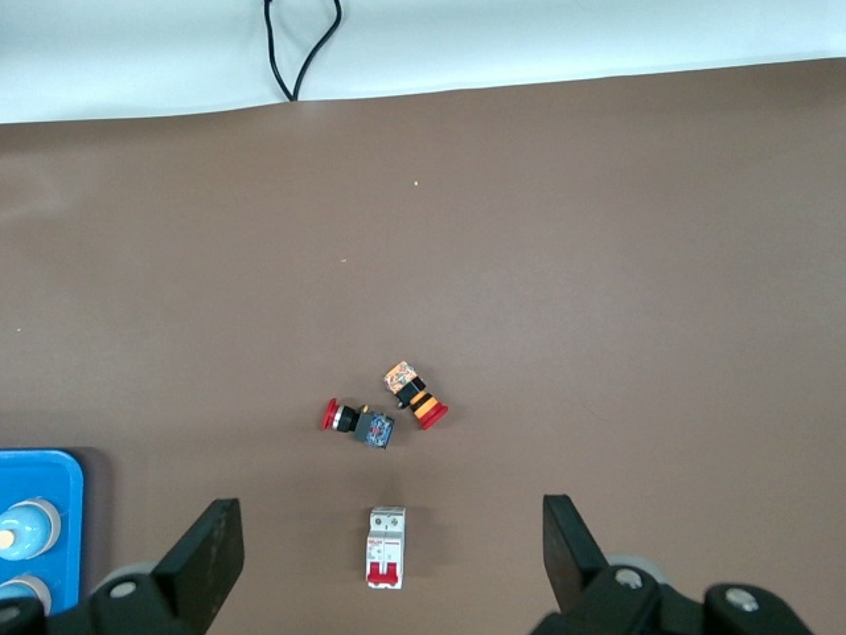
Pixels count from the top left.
Q: How far is the white circuit breaker at pixel x=385, y=547 from me, looking through this camera, in m? No need to be exact.
A: 0.52 m
Q: Can I get the width of the white circuit breaker at pixel x=385, y=547, in m? No need to be exact.
A: 0.04 m
